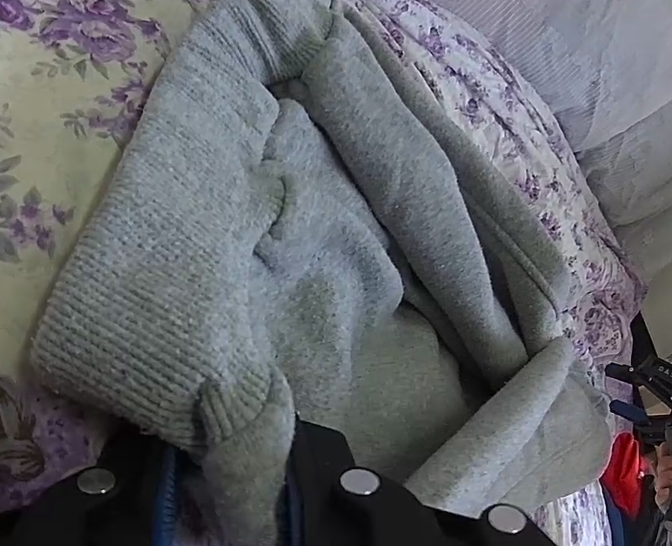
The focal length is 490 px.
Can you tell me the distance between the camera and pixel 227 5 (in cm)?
15.6

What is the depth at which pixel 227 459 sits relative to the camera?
0.271 ft

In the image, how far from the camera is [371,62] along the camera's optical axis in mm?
200

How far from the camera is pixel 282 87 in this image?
0.591 ft

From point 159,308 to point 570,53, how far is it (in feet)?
2.581

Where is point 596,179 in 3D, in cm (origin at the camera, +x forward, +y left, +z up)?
(83.1, -51.3, 17.2)

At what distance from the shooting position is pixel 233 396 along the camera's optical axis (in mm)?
87

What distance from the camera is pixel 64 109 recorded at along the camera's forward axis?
0.368 ft

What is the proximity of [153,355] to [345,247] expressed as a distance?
10.3 cm

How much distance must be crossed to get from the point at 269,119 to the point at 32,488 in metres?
0.138

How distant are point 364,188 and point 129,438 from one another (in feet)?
0.485

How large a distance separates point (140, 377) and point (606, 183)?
3.153 ft

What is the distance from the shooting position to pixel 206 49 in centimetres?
14.9

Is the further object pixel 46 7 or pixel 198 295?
pixel 46 7

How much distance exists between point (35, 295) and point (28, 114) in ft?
0.173

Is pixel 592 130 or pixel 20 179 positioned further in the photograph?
pixel 592 130

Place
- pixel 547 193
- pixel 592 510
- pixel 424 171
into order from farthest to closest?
pixel 547 193 > pixel 592 510 > pixel 424 171

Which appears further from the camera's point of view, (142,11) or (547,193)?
(547,193)

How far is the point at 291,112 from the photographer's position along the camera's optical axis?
0.177 meters

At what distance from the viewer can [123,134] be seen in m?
0.127

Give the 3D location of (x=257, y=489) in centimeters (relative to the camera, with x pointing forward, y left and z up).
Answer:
(8.1, 1.3, -3.9)

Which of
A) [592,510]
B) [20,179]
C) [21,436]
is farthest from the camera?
[592,510]

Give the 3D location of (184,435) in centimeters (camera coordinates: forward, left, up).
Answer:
(8.4, 2.7, -3.1)
